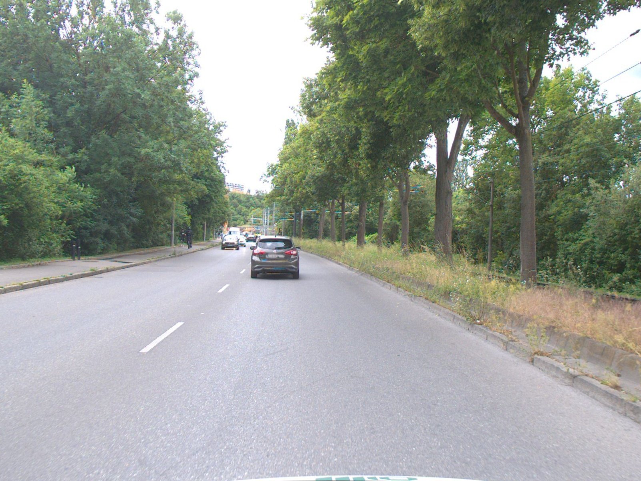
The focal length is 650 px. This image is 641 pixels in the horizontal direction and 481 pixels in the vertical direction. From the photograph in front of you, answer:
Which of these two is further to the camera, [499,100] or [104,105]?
[104,105]

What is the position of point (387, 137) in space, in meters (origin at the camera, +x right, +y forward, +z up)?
(2.44, 23.36, 3.54)

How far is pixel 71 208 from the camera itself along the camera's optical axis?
99.1 ft

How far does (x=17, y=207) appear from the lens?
73.1 ft

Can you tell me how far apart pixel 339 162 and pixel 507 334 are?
16.1 meters

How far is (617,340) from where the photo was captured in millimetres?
7338

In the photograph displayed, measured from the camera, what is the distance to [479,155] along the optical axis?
5708cm

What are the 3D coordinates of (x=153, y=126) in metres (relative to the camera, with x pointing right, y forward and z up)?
(-10.41, 40.47, 6.79)

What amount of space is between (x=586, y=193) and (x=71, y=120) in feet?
104

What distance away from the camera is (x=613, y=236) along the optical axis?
3514cm

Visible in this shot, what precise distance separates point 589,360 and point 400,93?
341 inches

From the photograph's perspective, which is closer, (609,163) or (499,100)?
(499,100)

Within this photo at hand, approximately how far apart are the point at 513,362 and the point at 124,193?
33846mm

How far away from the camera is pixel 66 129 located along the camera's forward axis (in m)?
34.2

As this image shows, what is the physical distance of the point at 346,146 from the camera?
23807 mm

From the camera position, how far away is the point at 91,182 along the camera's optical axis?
3458cm

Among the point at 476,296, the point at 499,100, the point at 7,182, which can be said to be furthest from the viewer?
the point at 7,182

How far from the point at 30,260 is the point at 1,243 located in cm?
391

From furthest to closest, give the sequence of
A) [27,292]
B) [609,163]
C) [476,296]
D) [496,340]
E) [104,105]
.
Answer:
[609,163]
[104,105]
[27,292]
[476,296]
[496,340]

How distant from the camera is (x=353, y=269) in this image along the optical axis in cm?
3036

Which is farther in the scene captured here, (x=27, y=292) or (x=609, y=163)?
(x=609, y=163)

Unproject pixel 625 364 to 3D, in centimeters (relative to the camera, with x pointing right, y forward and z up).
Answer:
(325, 685, -126)

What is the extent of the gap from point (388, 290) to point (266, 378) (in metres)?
12.4
